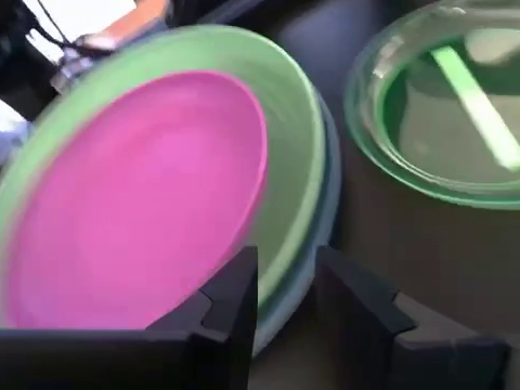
how far do the fingers have to go forward to get to the purple plate at (142, 195)
(Unit: cm) -> Measured along the approach axis, the fingertips are short of the purple plate at (142, 195) by 13.6 centimeters.
